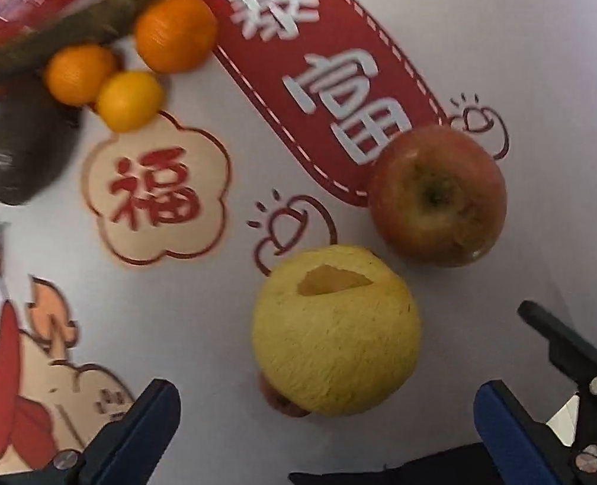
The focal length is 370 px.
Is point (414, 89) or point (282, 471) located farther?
point (414, 89)

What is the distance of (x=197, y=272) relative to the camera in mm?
179

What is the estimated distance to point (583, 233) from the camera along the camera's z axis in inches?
7.77

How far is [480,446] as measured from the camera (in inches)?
6.95

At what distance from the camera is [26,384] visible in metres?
0.17

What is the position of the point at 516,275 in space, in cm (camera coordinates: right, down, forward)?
(13.1, 1.7, 19.1)

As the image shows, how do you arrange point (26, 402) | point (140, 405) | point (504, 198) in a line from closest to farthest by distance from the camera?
point (140, 405)
point (504, 198)
point (26, 402)

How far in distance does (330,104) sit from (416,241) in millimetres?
94

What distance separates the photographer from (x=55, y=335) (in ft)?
0.56

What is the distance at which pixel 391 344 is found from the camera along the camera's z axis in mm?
116

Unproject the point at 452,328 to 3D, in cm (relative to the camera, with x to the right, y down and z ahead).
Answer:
(8.6, 4.7, 18.6)

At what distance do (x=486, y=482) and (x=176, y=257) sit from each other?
21.3 centimetres

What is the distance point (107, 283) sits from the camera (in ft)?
0.57

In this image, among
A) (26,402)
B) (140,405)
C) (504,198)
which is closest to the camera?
(140,405)

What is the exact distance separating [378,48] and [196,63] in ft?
0.34

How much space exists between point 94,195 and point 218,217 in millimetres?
74

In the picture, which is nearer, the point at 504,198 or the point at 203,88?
the point at 504,198

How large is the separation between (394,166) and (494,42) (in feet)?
0.53

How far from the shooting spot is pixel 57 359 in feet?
0.56

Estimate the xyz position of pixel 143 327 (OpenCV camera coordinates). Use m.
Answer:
(-0.082, 0.042, 0.175)

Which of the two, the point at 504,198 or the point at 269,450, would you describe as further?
the point at 269,450

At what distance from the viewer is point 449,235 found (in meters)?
0.14

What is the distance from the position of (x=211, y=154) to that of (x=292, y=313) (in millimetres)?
102
